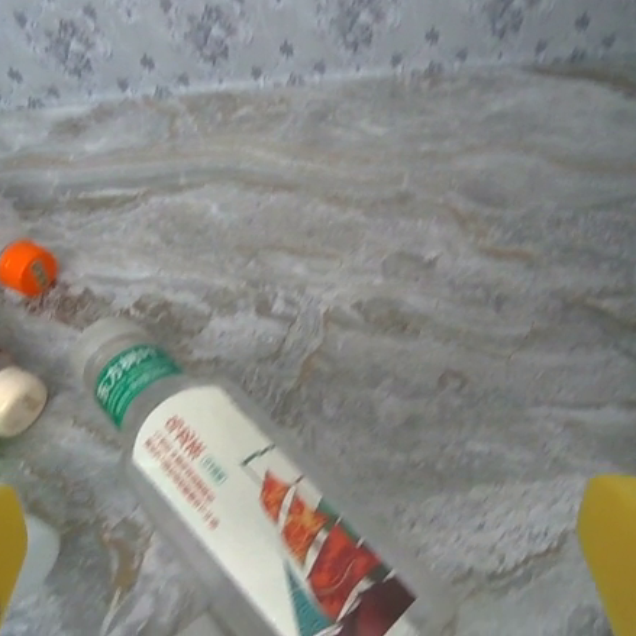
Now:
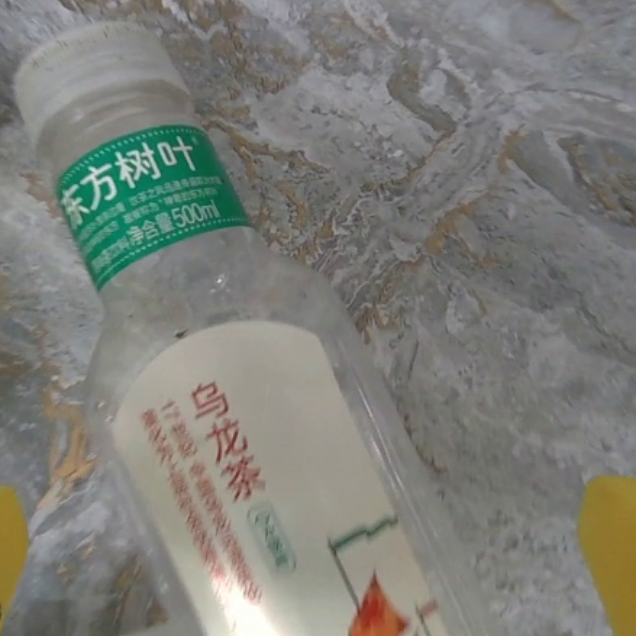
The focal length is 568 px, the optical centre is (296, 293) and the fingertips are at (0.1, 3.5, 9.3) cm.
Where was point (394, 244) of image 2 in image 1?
[282, 383]
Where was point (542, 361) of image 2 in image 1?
[386, 413]
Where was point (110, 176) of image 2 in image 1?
[118, 368]
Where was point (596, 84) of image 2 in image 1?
[358, 277]
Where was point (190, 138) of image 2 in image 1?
[156, 350]
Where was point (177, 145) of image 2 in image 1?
[147, 349]
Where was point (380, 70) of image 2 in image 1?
[249, 306]
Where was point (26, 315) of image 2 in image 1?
[82, 492]
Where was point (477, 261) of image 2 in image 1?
[331, 375]
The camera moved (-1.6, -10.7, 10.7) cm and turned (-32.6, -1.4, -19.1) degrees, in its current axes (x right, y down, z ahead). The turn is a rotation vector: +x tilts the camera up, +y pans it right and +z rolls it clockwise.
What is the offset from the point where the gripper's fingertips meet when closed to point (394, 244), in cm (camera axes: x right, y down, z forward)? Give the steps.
Match in image 1: (282, 383)
Lens distortion: small
Without the rotation = (282, 383) rotated by (32.6, 1.4, 19.1) degrees = (322, 43)
Shift in y = 43 - 244 = -201 px
Pixels from centre = 43 - 293 = -250 px
Depth = (focal length · move down - pixels from centre · move ahead) / shift = (568 · (-10.7) - (-250) · 10.7) / (-201) = (-6077.6 - (-2675)) / (-201) = -3402.6 / (-201) = 16.9 cm
Right of the camera = (x - centre x) · depth / focal length = (394 - 296) · 16.9 / 568 = 2.9 cm
Down from the camera = (y - centre y) · depth / focal length = (244 - 293) · 16.9 / 568 = -1.5 cm
From the fingertips = (right, down, depth) - fingertips = (2.9, -1.5, 16.9) - (0.1, 3.5, 9.3) = (2.8, -5.0, 7.6) cm
Between the fingers? no
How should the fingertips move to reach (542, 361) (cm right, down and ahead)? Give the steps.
Match in image 1: (386, 413)
Lens distortion: small
Without the rotation = (386, 413) rotated by (32.6, 1.4, 19.1) degrees = (414, 112)
Shift in y = 112 - 361 = -249 px
Pixels from centre = 112 - 293 = -181 px
Depth = (focal length · move down - pixels from centre · move ahead) / shift = (568 · (-10.7) - (-181) · 10.7) / (-249) = (-6077.6 - (-1936.7)) / (-249) = -4140.9 / (-249) = 16.6 cm
Right of the camera = (x - centre x) · depth / focal length = (542 - 296) · 16.6 / 568 = 7.2 cm
Down from the camera = (y - centre y) · depth / focal length = (361 - 293) · 16.6 / 568 = 2.0 cm
From the fingertips = (right, down, depth) - fingertips = (7.2, 2.0, 16.6) - (0.1, 3.5, 9.3) = (7.1, -1.5, 7.3) cm
Between the fingers? no
